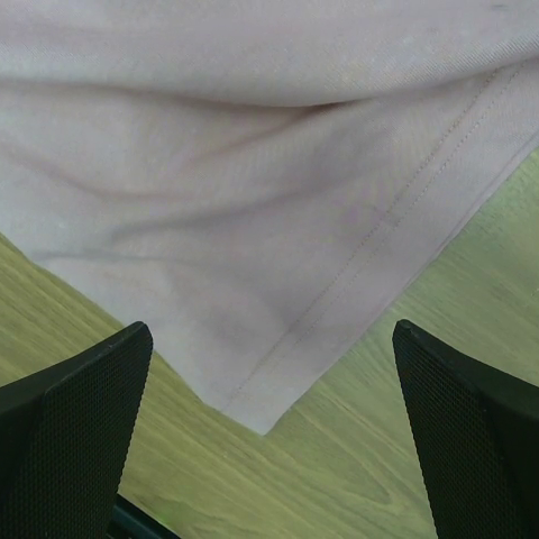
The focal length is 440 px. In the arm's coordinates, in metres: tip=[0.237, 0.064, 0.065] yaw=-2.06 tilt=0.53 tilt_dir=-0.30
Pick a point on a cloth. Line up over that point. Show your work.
Cloth: pixel (240, 171)
Where the gripper would land: (286, 274)
Error right in the picture ≈ -0.019 m
Error up in the picture ≈ 0.046 m
Picture right, in the arm's axes = (cos(yaw), sin(yaw)) = (cos(-2.06), sin(-2.06)) = (-0.470, -0.883)
Picture up, in the arm's axes = (-sin(yaw), cos(yaw)) = (0.883, -0.470)
Move = error right · picture right + error up · picture up = -0.019 · (-0.470, -0.883) + 0.046 · (0.883, -0.470) = (0.050, -0.005) m
Target = tip + move = (0.237, 0.064) + (0.050, -0.005) = (0.287, 0.059) m
Length of the move = √(0.050² + (-0.005)²) = 0.050 m
Lined up already (within 0.02 m)? 0.050 ≥ 0.02, so no
